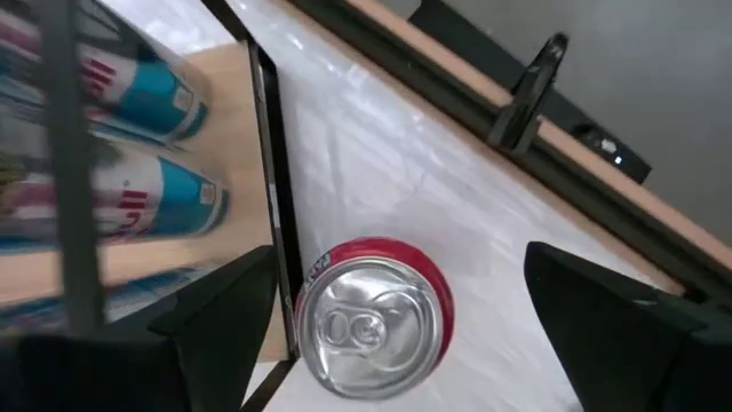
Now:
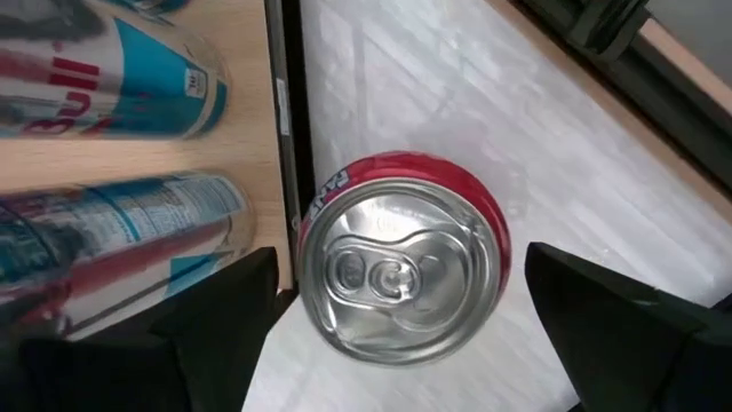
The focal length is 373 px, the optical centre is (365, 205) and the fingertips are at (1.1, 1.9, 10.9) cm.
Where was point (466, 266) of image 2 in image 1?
[418, 315]
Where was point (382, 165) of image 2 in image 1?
[354, 248]
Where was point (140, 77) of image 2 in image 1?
[170, 194]
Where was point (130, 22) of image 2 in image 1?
[166, 157]
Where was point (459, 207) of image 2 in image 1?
[410, 274]
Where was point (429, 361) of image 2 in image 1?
[399, 393]
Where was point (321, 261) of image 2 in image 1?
[315, 322]
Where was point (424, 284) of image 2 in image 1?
[390, 332]
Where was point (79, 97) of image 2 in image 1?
[134, 215]
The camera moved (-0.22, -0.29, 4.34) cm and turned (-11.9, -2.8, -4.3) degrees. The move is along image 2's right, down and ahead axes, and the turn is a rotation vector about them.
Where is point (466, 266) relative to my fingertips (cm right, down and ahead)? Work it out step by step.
In image 1: (418, 315)
Lens distortion: small
With the camera's turn undone = (418, 315) rotated by (11.9, 2.8, 4.3) degrees = (429, 239)
Parallax in x = 429 - 466 = -37 px
Pixels from centre = 429 - 365 = 64 px
Depth = (focal length · move right - pixels from centre · move ahead) / parallax = (373 · (-0.22) - 64 · 4.34) / (-37) = (-82.06 - 277.76) / (-37) = -359.82 / (-37) = 9.7 cm
Right of the camera = (x - centre x) · depth / focal length = (466 - 365) · 9.7 / 373 = 2.6 cm
Down from the camera = (y - centre y) · depth / focal length = (266 - 205) · 9.7 / 373 = 1.6 cm
Offset = (right, down, depth) - fingertips = (2.6, 1.6, 9.7) - (1.1, 1.9, 10.9) = (1.5, -0.3, -1.2) cm
Between the fingers? yes
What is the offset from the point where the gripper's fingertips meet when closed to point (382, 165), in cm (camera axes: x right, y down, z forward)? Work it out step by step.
In image 1: (354, 248)
Lens distortion: small, but the point shifts too little to triangulate reliably
Estimated depth ≈ 10.3 cm
Right of the camera = (x - centre x) · depth / focal length = (382 - 365) · 10.3 / 373 = 0.5 cm
Down from the camera = (y - centre y) · depth / focal length = (165 - 205) · 10.3 / 373 = -1.1 cm
Offset = (right, down, depth) - fingertips = (0.5, -1.1, 10.3) - (1.1, 1.9, 10.9) = (-0.6, -3.0, -0.6) cm
Between the fingers? no
